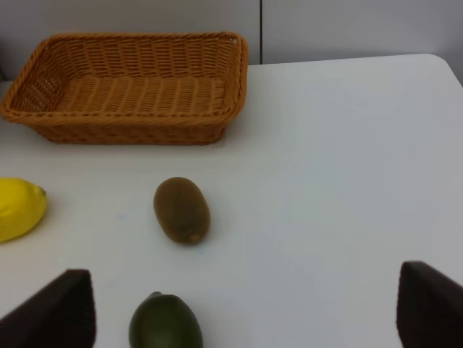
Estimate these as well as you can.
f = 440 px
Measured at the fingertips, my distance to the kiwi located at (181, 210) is 12.0 inches.
